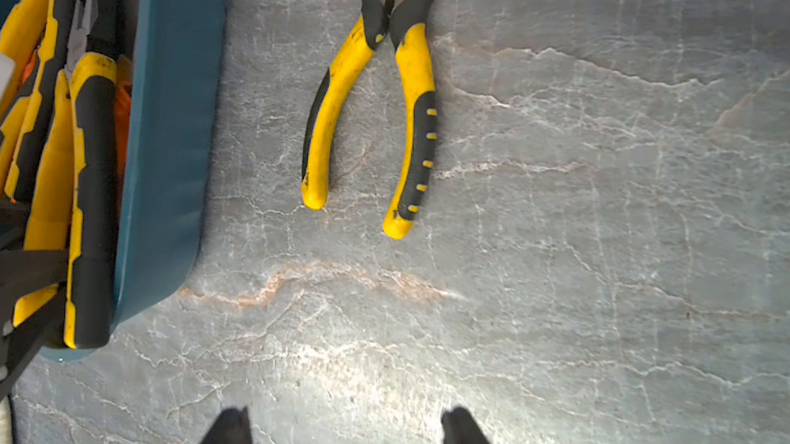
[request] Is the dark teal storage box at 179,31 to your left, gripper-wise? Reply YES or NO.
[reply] YES
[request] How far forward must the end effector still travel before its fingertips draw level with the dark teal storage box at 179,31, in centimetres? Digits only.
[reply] 17
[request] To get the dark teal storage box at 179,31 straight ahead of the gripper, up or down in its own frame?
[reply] up
